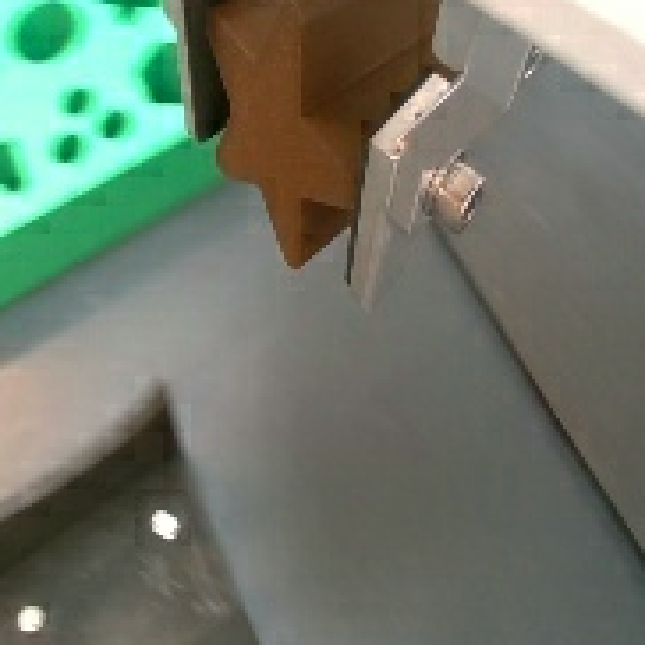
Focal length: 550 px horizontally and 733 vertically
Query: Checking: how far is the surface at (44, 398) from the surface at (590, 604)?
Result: 12.9 inches
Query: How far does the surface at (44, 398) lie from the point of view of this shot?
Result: 13.0 inches
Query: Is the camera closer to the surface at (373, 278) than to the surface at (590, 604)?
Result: yes
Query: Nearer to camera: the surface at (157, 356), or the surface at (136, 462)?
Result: the surface at (136, 462)
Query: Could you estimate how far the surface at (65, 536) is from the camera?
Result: 11.6 inches
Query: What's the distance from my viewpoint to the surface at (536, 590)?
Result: 12.6 inches
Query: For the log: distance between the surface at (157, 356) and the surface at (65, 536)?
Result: 3.8 inches
